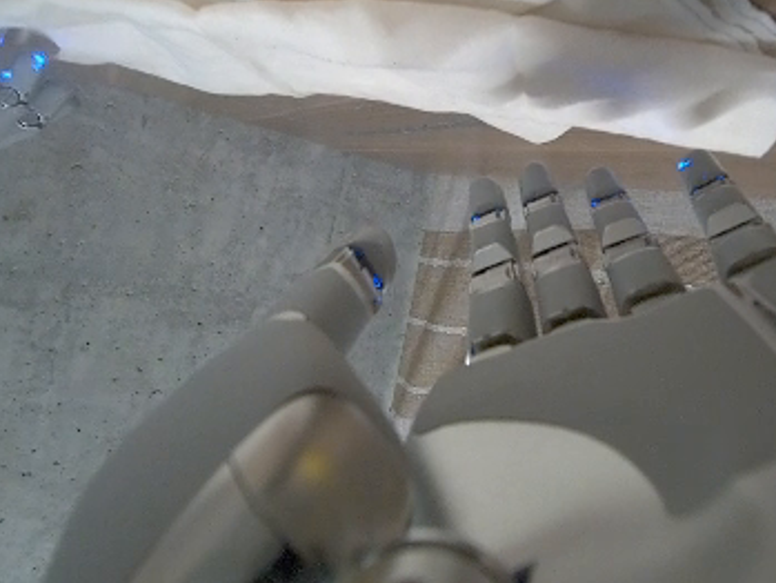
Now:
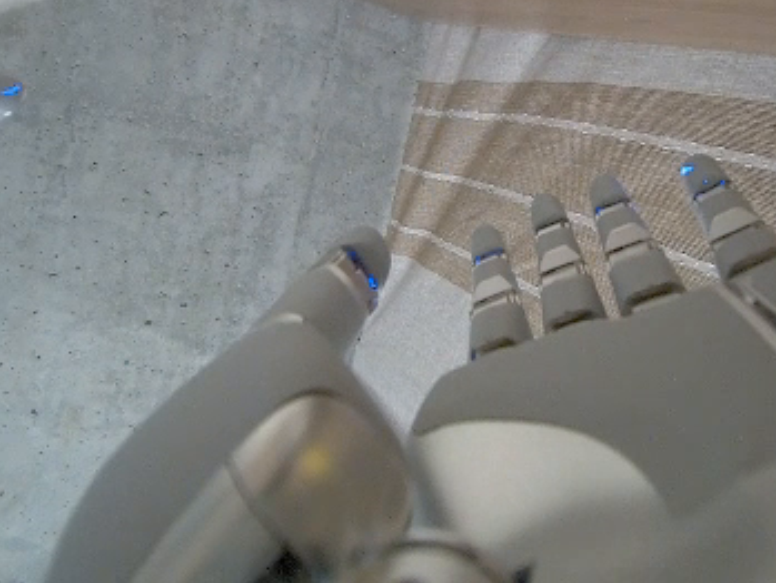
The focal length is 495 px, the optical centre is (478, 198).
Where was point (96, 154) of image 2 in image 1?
[91, 334]
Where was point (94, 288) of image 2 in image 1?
[71, 485]
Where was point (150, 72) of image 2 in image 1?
[154, 244]
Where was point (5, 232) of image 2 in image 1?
out of view
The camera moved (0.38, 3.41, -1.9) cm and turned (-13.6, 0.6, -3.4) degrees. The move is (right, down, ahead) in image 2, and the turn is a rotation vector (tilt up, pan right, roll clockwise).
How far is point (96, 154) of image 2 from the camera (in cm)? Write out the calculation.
In image 1: (91, 334)
Lens distortion: small, but non-square pixels can throw off triangulation
Depth ≈ 73.4 cm
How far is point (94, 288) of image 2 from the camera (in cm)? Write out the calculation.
In image 1: (71, 485)
Lens distortion: small, but non-square pixels can throw off triangulation
Depth ≈ 77.6 cm
